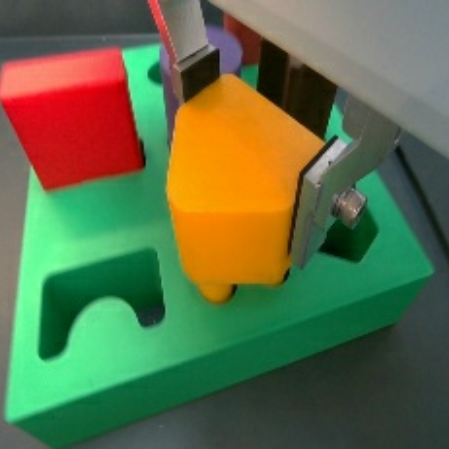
the red block seen at (72, 117) grip opening: 6.1 cm
range to the red block seen at (72, 117): 16.5 cm
depth of the purple cylinder: 17.7 cm
